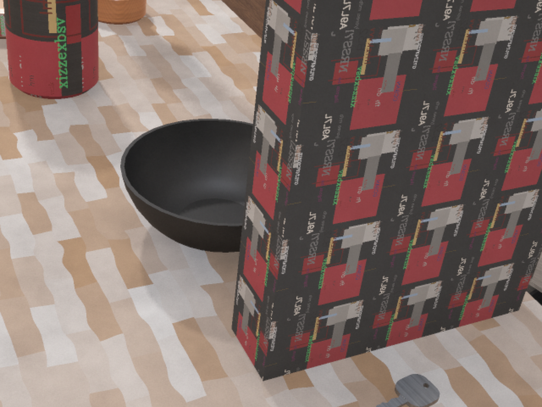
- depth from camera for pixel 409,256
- 52.0 centimetres
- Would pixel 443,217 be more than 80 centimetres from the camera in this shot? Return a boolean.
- false
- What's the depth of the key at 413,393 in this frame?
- 52.7 centimetres
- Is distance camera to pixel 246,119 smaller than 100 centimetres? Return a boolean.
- true
